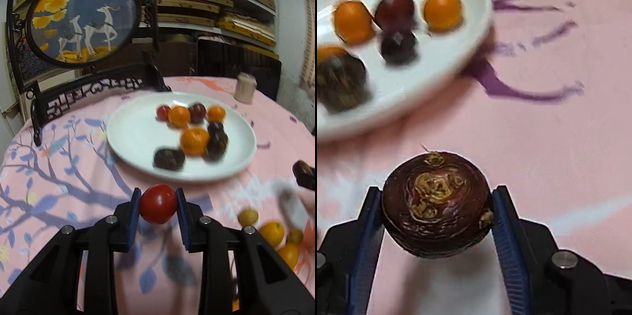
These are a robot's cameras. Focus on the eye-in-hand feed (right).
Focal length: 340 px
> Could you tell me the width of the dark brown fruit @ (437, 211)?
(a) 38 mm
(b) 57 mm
a
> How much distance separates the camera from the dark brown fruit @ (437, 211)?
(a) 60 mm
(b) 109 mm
b
